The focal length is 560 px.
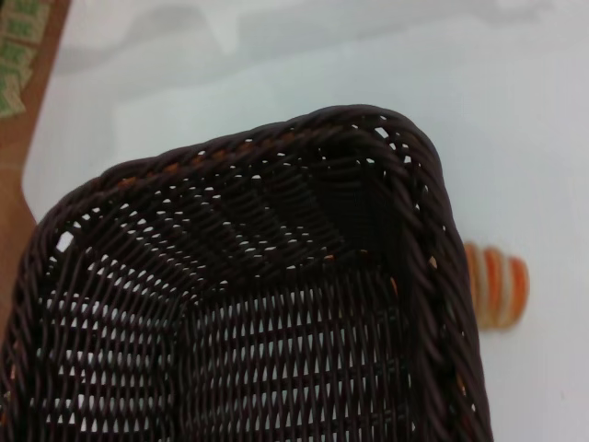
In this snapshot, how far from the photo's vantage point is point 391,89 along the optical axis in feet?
1.30

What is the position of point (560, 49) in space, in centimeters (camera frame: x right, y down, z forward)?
(16.8, -11.2, 36.4)

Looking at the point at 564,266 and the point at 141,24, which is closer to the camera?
the point at 564,266

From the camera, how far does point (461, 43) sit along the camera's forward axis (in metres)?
0.39

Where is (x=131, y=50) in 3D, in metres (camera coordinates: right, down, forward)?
(-0.143, -0.145, 0.474)

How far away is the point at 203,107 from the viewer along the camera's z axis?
17.45 inches

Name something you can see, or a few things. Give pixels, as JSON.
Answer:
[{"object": "long bread", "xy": [498, 283]}]

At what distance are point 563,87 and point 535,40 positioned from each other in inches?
1.47

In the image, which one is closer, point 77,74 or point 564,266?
point 564,266

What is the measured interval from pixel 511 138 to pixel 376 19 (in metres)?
0.13

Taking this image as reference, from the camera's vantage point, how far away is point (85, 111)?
0.47 m

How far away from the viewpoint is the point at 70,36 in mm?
489

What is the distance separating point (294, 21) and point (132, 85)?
5.73 inches

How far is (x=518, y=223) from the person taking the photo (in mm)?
349

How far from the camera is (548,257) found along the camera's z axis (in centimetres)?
33.8

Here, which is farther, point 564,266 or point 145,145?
point 145,145

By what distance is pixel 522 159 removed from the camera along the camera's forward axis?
35.8 centimetres

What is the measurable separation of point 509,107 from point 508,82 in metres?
0.02
